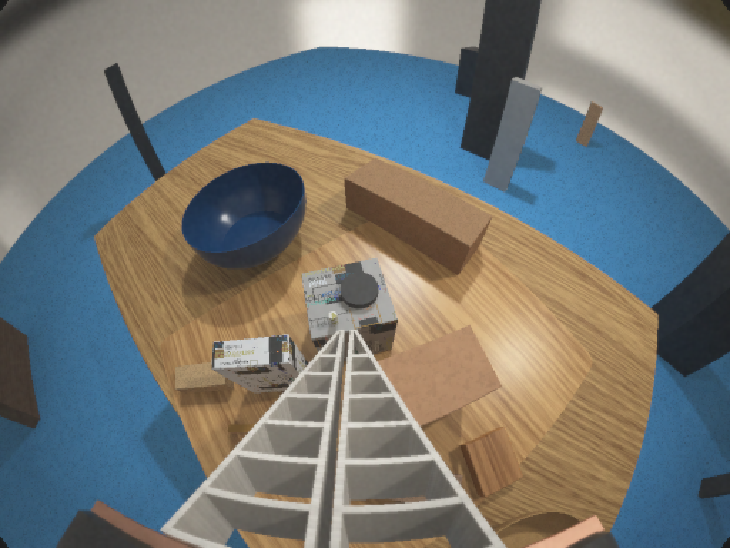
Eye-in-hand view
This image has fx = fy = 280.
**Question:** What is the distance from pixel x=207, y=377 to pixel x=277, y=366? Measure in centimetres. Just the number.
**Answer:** 12.1

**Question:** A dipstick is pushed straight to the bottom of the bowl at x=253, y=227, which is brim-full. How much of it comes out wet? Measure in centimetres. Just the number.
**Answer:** 6.7

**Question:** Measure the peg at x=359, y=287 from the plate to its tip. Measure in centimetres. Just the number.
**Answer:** 0.7

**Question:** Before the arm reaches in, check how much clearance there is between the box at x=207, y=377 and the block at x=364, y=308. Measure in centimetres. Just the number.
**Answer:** 10.4

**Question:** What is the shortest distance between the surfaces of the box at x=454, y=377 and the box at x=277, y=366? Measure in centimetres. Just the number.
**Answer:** 5.6

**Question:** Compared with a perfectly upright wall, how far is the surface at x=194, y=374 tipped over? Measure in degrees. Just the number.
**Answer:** 90

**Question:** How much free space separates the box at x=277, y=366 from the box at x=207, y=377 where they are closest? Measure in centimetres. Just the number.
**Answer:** 2.5

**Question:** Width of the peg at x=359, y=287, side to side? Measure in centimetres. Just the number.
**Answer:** 3.2

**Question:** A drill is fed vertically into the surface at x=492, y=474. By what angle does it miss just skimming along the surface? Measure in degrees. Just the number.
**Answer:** 90

